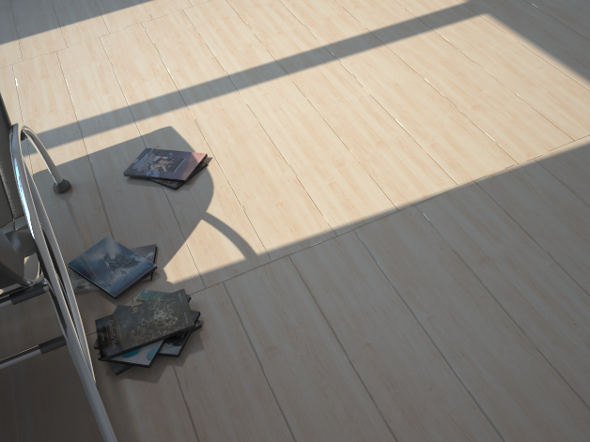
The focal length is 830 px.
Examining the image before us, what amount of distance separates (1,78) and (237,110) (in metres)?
1.55

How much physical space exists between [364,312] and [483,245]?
1.57 feet

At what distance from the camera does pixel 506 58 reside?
3706 mm

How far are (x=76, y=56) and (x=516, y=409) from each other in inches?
129

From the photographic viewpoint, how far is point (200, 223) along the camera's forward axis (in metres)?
3.21

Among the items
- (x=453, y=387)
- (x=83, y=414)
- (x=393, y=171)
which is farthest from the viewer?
(x=393, y=171)

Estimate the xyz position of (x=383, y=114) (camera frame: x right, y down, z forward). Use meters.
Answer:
(0.38, -0.45, 3.55)

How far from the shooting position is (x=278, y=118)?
12.1 feet

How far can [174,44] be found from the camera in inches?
177

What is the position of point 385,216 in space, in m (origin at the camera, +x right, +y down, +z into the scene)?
(0.33, -0.02, 3.02)

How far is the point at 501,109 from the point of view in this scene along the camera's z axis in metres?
3.40

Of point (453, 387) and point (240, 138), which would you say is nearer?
point (453, 387)

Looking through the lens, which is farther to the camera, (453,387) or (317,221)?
(317,221)

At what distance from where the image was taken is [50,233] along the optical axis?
2572mm

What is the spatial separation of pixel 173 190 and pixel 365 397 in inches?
54.5

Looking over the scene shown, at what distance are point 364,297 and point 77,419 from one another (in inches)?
38.0

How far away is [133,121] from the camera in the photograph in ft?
12.9

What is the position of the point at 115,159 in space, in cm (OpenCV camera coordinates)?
(-79, -27, 370)

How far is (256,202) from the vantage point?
3.24 meters

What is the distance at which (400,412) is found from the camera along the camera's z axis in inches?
92.2

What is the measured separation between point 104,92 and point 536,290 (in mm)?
2508

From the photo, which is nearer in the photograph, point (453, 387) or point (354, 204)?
point (453, 387)

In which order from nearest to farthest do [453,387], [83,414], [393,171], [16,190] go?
[453,387]
[83,414]
[16,190]
[393,171]
